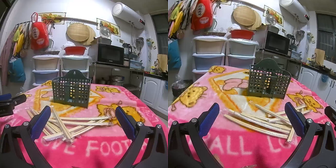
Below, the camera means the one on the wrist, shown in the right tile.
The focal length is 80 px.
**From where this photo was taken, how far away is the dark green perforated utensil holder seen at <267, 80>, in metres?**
Maybe 0.320 m.

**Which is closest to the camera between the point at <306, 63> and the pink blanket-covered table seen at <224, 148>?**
It looks like the pink blanket-covered table seen at <224, 148> is nearer.

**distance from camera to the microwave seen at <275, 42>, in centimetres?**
That's 91.8 cm.

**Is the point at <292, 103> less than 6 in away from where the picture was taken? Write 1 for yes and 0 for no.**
0

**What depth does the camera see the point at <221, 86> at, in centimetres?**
That's 37.2 cm.

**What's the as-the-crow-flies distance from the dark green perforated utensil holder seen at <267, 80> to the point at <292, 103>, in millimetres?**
Around 159 mm, point to point.

